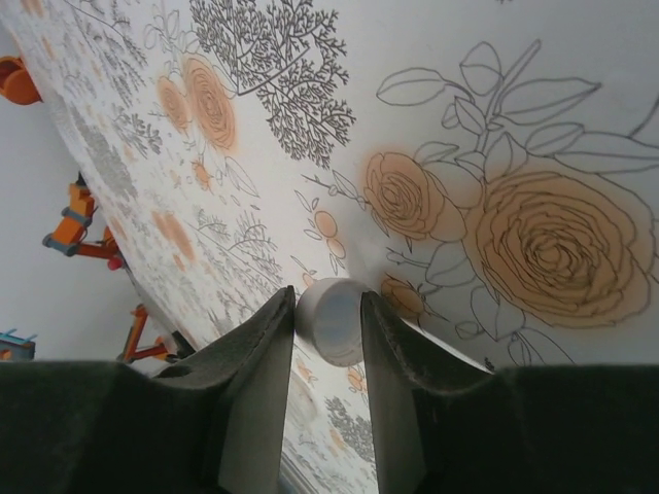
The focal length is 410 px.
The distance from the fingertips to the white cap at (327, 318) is 1.5 centimetres.
